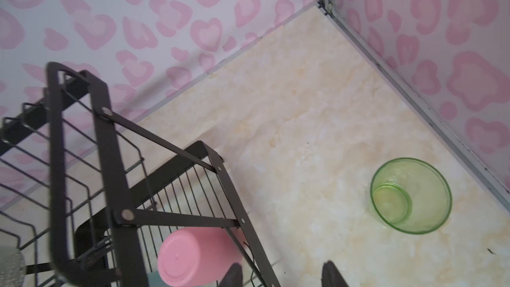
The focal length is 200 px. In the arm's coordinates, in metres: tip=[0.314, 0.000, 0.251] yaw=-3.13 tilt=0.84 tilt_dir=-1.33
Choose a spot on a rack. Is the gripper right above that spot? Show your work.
Rack: pixel (58, 167)
Spot straight below the gripper: (316, 248)
Error right in the picture ≈ -0.119 m
Error up in the picture ≈ 0.051 m
Picture right, in the arm's axes = (cos(yaw), sin(yaw)) = (cos(-3.13), sin(-3.13)) = (-1.000, -0.012)
Picture up, in the arm's axes = (-sin(yaw), cos(yaw)) = (0.012, -1.000)
Move = error right · picture right + error up · picture up = -0.119 · (-1.000, -0.012) + 0.051 · (0.012, -1.000) = (0.120, -0.050) m
New position = tip + move = (0.314, 0.000) + (0.120, -0.050) = (0.434, -0.050) m
Distance to move = √(0.120² + (-0.050)²) = 0.130 m
Lined up (within 0.02 m)? 0.130 ≥ 0.02, so no
